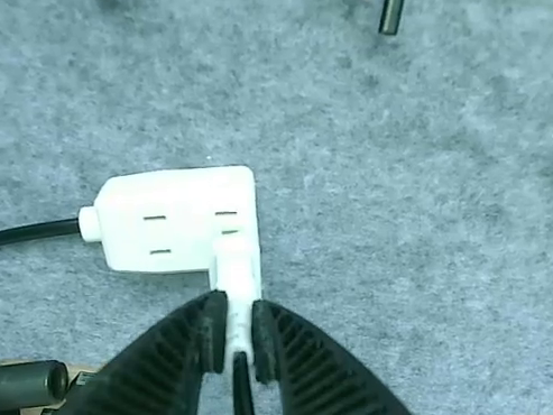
1. Find the depth of the surface at <157, 264>. A rough figure will do. Spell it out.
One hundred sixty-four millimetres.
2. Which has the larger depth value, the surface at <342, 208> or the surface at <366, 394>?
The surface at <342, 208>.
3. Q: distance between the surface at <448, 60> and the surface at <549, 320>? A rough figure will do. Spell it out.
One hundred fourteen millimetres.
